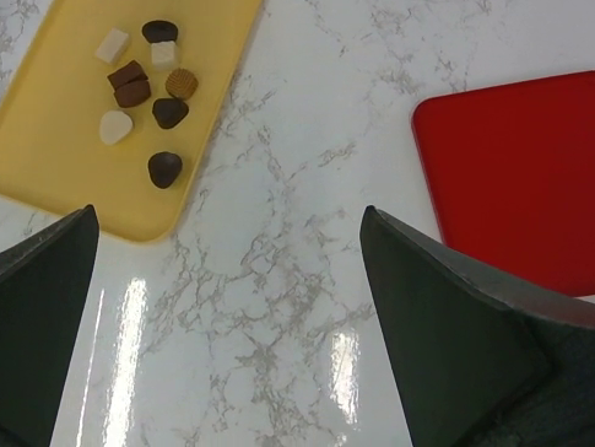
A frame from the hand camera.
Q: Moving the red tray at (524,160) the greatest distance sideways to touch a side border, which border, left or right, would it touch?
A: left
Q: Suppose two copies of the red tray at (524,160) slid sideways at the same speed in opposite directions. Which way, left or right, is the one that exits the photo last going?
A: left
